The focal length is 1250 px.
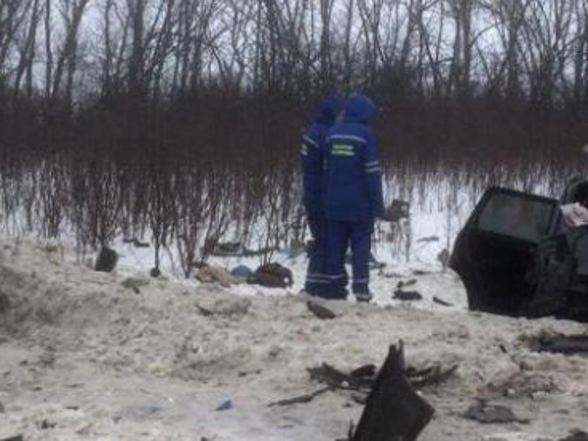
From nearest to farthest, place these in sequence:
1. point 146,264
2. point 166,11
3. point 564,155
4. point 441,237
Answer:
point 146,264, point 441,237, point 564,155, point 166,11

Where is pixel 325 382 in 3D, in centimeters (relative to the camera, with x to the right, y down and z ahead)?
(19, 98, 756)

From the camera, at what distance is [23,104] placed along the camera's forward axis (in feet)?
64.1

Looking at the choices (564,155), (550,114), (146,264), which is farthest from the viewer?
(550,114)

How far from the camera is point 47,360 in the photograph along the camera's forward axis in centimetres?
833

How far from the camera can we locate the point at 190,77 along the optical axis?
3111 centimetres

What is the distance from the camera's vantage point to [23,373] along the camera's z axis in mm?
7949

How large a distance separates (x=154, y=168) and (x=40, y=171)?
5.62 feet

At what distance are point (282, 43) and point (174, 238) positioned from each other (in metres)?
18.0

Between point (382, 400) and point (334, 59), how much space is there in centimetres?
3045

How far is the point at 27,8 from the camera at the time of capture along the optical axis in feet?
117

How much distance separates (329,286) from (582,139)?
1278 cm

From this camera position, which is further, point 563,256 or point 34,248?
point 34,248

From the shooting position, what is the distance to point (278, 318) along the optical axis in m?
8.92

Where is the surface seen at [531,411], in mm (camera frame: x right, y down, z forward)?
(1330, 1073, 6957)

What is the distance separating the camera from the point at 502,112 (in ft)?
89.4

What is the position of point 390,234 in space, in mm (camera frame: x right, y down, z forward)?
(1187, 167, 15321)

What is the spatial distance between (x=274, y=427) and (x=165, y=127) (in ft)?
29.5

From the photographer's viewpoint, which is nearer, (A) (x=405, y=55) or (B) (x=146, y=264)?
(B) (x=146, y=264)

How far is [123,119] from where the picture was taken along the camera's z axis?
52.2ft

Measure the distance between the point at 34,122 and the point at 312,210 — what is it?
22.8 feet

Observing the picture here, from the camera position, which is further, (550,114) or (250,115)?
(550,114)

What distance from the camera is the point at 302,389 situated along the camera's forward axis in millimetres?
7492
